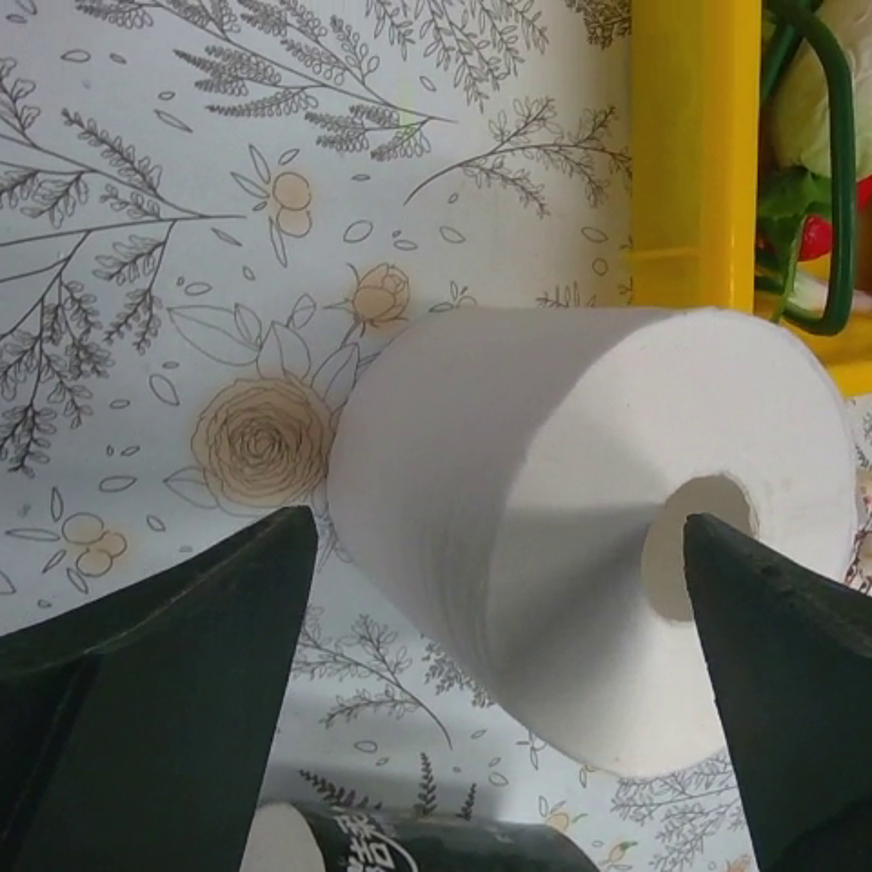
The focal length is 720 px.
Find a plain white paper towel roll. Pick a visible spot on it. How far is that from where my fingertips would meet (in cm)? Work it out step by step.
Where the fingertips would meet: pixel (497, 528), depth ≈ 14.9 cm
Plain white paper towel roll: pixel (527, 455), depth ≈ 13.2 cm
Forward = object depth - fingertip depth = 13.2 - 14.9 = -1.7 cm
Right of the fingertips ≈ 0.6 cm
Down from the fingertips ≈ -1.6 cm
Distance = √(forward² + right² + down²) = √((-1.7)² + 0.6² + (-1.6)²) = 2.4 cm
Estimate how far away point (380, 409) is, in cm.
19.2
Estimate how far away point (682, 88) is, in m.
0.22
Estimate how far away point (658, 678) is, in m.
0.16
